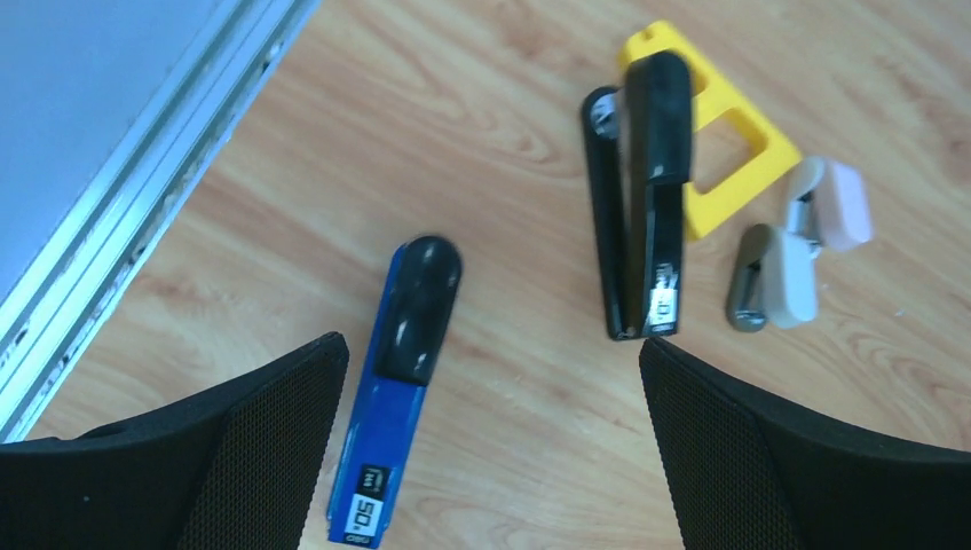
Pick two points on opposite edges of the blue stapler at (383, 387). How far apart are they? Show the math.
True size ≈ 2.9 cm
Edge pixels: (360, 381), (424, 399)
Size in the image = √((424 - 360)² + (399 - 381)²) = 66 px
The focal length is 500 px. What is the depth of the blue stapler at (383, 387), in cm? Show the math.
Depth = focal length × true size / size in the image = 500 × 2.9 / 66 = 22.0 cm
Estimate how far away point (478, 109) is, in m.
0.288
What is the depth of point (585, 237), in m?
0.295
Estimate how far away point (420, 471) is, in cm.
26.2
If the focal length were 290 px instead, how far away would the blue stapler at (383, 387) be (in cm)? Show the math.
Depth = focal length × true size / size in the image = 290 × 2.9 / 66 = 12.7 cm
